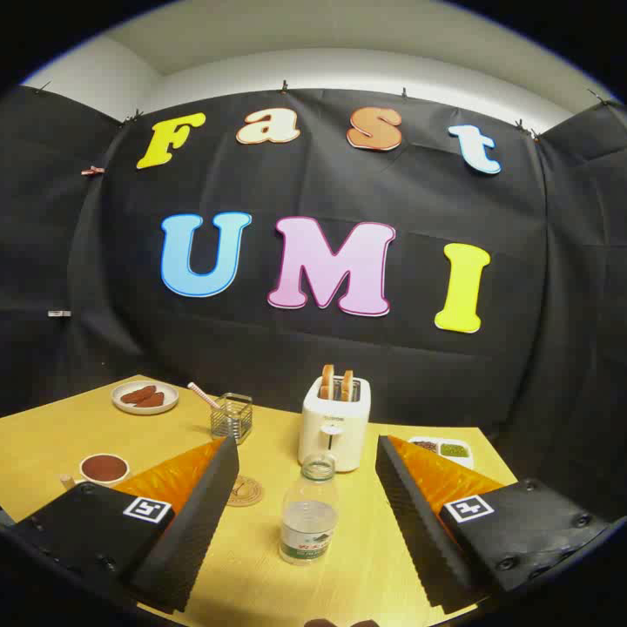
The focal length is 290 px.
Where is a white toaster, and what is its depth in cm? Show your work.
Pixel: (333, 421)
Edge pixels: (302, 419), (366, 426)
Span in the image = sqrt((366 - 302)^2 + (426 - 419)^2) = 64 px
Physical span ≈ 11.2 cm
Distance = focal length * physical span / span in the image = 290 * 11.2 / 64 = 50.8 cm
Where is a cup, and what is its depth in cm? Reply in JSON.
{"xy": [104, 468], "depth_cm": 27.8}
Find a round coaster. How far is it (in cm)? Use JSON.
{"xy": [247, 490], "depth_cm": 38.3}
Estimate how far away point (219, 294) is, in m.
0.868
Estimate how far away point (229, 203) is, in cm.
85.3
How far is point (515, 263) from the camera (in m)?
0.741
